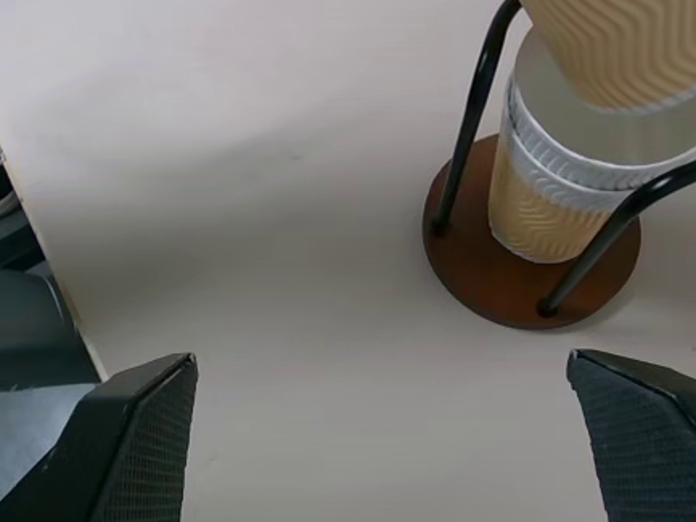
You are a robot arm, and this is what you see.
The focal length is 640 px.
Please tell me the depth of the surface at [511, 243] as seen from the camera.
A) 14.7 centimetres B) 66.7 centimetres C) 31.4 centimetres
C
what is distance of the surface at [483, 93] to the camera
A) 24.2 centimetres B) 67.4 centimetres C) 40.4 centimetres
A
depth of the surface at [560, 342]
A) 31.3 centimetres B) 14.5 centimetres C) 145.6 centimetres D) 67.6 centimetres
A
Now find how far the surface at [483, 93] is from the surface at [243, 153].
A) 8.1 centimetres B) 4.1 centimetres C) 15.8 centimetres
C
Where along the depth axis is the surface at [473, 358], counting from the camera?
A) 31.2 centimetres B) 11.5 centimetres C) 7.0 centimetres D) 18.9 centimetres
A
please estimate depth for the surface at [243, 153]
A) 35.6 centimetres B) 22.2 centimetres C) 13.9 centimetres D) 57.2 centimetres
A
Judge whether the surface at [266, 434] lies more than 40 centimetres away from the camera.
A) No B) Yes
A
